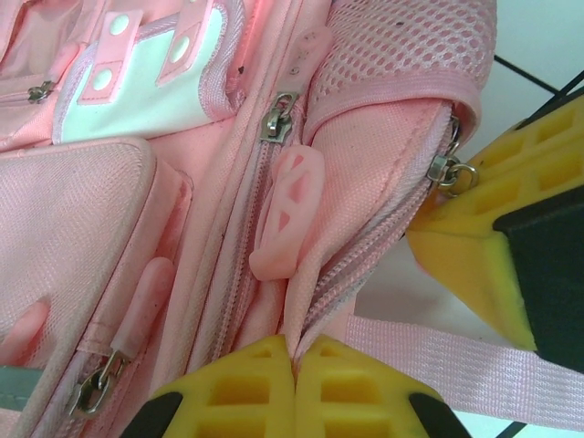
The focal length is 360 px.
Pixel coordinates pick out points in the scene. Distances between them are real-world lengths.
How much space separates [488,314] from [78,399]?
0.11 m

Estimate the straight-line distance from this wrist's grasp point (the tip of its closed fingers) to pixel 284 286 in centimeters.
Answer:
1.7

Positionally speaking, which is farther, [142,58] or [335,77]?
[142,58]

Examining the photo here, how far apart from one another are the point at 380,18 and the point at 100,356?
132mm

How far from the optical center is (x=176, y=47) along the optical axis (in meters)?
0.16

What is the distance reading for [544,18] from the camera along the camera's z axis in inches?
8.89

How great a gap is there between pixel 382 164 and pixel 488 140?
0.15 metres

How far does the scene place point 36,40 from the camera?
9.51 inches

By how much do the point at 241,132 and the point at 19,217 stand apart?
112mm

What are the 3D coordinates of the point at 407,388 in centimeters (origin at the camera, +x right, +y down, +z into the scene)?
(2.1, 3.0, 6.5)

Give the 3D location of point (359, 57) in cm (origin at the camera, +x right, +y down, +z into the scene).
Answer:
(2.0, -4.8, 10.6)

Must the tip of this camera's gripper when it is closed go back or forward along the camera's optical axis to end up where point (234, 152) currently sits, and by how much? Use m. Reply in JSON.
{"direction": "forward", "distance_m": 0.027}

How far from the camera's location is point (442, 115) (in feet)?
0.30

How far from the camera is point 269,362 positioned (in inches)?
2.96

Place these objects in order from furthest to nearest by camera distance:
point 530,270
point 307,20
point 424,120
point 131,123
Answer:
point 131,123
point 307,20
point 424,120
point 530,270

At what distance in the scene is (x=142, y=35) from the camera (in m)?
0.18

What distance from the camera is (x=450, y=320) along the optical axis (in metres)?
0.18

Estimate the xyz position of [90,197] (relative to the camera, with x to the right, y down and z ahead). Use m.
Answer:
(-0.078, -0.009, 0.140)

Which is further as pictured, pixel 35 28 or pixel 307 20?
pixel 35 28

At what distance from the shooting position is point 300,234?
3.42 inches

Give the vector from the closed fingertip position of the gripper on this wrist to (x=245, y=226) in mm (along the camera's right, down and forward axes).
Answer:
(-15, -32, 15)

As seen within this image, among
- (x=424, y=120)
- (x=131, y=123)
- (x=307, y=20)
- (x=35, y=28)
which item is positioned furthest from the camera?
(x=35, y=28)

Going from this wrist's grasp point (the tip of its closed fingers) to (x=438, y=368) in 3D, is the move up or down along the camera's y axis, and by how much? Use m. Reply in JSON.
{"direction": "down", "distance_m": 0.029}

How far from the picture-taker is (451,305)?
180 mm

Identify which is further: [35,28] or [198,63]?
[35,28]

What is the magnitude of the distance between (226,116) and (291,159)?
0.06 meters

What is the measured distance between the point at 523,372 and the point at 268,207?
0.417 feet
